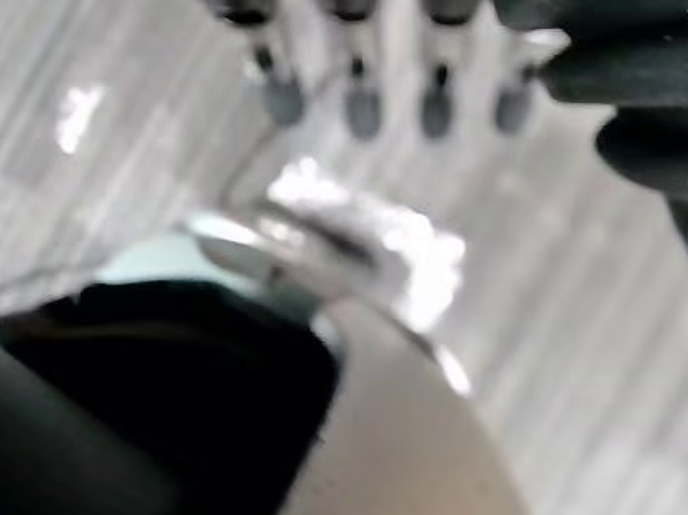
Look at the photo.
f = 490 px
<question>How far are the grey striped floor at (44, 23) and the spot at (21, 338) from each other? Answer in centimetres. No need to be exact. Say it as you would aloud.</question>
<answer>Fifty-nine centimetres</answer>
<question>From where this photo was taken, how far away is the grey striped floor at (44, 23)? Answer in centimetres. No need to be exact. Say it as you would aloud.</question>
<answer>Fifty-five centimetres</answer>
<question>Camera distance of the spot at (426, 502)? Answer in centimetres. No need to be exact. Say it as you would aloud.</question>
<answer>Eleven centimetres</answer>
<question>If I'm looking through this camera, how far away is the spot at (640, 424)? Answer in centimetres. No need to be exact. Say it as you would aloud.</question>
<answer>Sixty-seven centimetres</answer>
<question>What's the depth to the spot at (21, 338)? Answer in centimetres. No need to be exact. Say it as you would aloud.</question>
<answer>Ten centimetres</answer>
